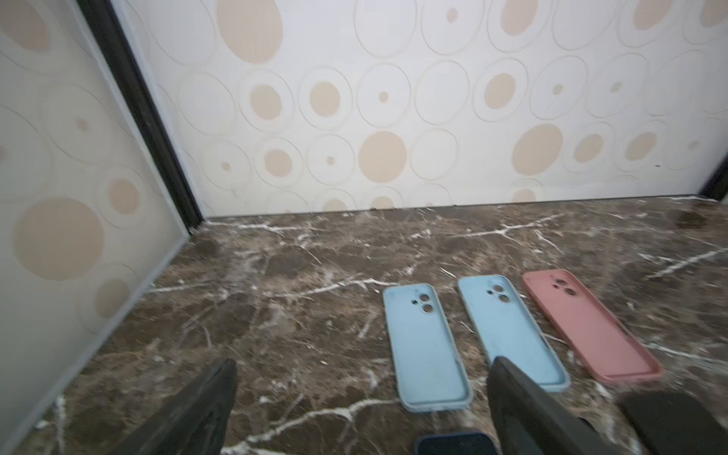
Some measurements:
From this vantage point, how far off is the blue case @ <427, 351>?
[A] 30.2 centimeters
[B] 43.0 centimeters
=> A
Relative to the camera, is point <398, 401> nearer than point <239, 211>?
[A] Yes
[B] No
=> A
From the camera, how far is point <246, 280>?
[A] 72.0 centimeters
[B] 40.8 centimeters
[C] 127.0 centimeters
=> B
How much farther off is point <416, 106> than point <129, 327>?
[A] 61.5 centimeters
[B] 15.5 centimeters
[C] 30.9 centimeters
=> B
